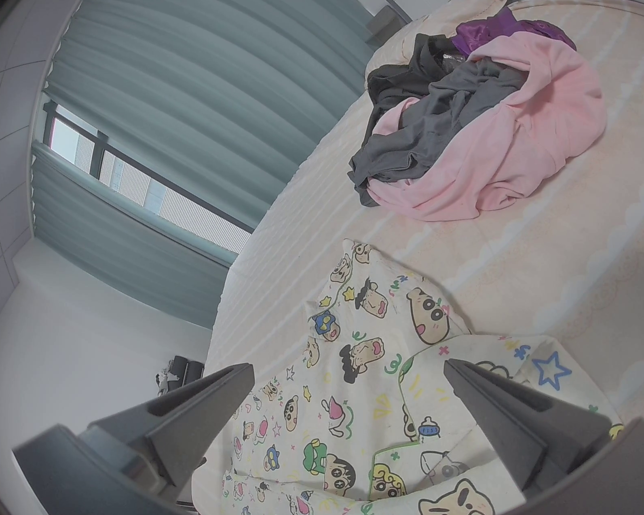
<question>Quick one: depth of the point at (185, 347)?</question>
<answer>The camera is 2225 millimeters from the point at (185, 347).</answer>
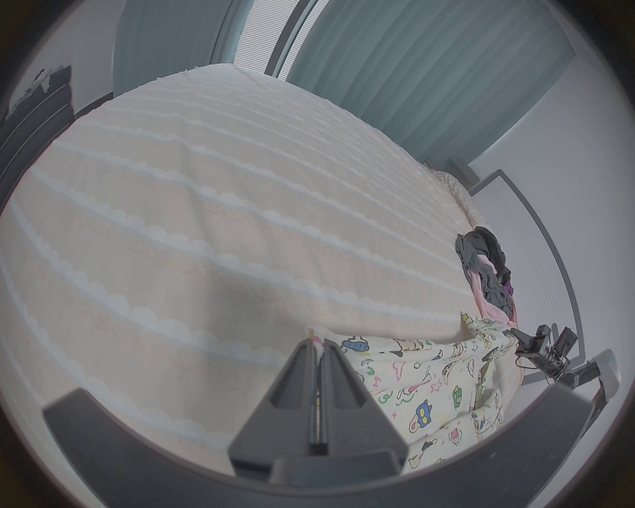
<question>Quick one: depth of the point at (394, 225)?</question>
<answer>The camera is 341 millimeters from the point at (394, 225).</answer>
